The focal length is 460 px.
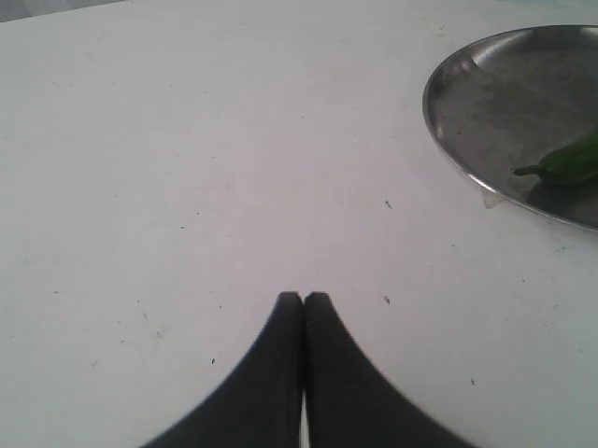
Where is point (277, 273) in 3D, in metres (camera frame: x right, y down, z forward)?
(-0.012, 0.040, 0.260)

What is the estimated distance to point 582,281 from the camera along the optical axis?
0.781 ft

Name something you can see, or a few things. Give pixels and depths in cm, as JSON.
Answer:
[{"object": "plate", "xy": [467, 104], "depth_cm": 36.9}]

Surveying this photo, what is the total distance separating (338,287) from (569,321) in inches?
4.39

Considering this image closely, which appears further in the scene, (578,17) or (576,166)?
(578,17)

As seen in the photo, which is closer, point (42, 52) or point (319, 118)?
point (319, 118)

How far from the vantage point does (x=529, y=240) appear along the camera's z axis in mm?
262

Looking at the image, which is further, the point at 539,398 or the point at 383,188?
the point at 383,188

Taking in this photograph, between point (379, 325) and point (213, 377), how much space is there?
8.4 centimetres

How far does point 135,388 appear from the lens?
217 mm

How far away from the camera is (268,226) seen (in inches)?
11.38

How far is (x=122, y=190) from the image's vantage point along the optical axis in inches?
13.04

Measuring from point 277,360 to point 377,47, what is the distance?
433 mm

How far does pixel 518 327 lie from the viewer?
0.730 feet

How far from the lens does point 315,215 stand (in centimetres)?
29.3

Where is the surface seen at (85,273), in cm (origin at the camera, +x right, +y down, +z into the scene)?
(-12.6, 4.2, 27.5)

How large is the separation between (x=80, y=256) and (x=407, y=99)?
0.901ft

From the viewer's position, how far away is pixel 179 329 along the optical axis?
0.24m
